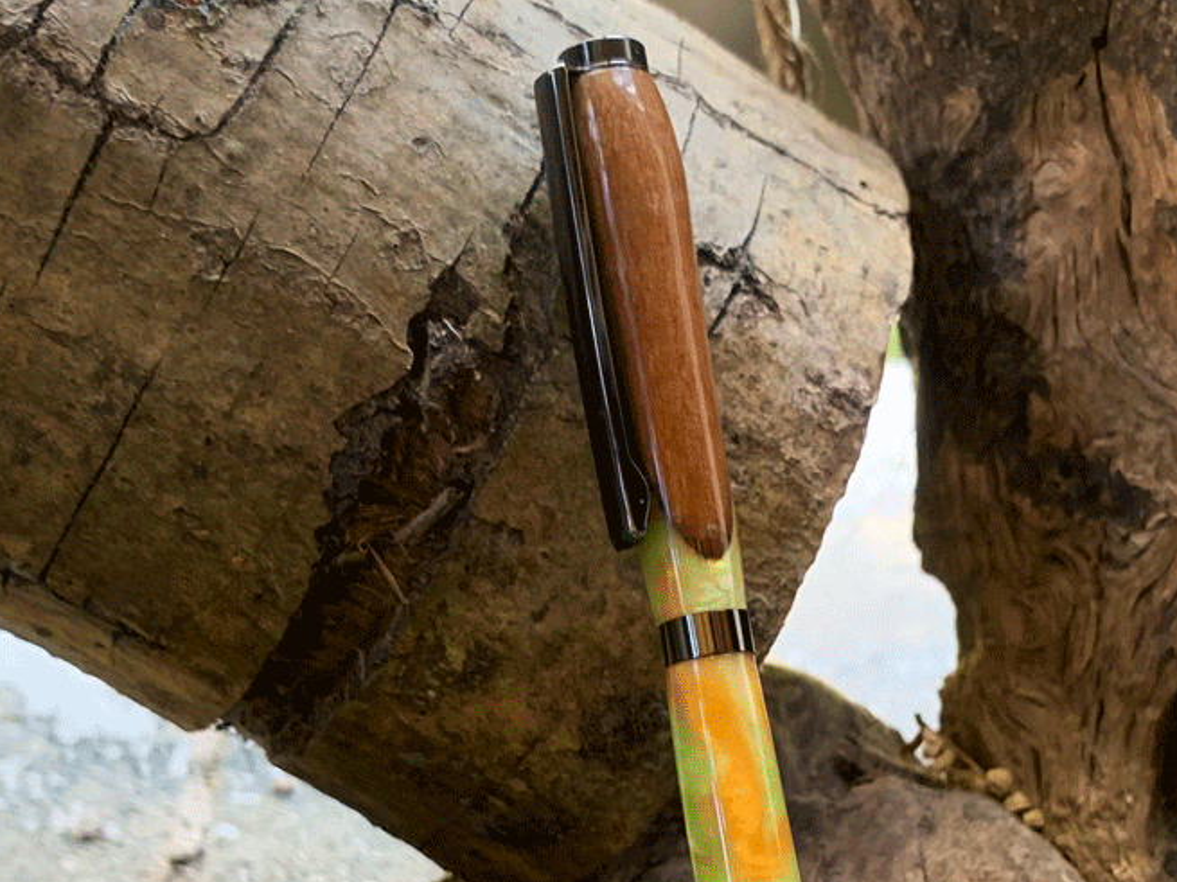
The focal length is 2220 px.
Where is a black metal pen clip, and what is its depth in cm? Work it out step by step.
Location: (590, 288)
Edge pixels: (565, 51), (619, 546)
Apparent size = √((619 − 565)² + (546 − 51)²) = 498 px
Physical size ≈ 4.9 cm
Distance = focal length × physical size / apparent size = 2220 × 4.9 / 498 = 21.8 cm
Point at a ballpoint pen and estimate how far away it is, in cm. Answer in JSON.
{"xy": [698, 642], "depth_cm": 21.6}
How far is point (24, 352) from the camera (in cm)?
21.7
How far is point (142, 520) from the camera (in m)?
0.23
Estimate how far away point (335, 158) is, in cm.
21.6
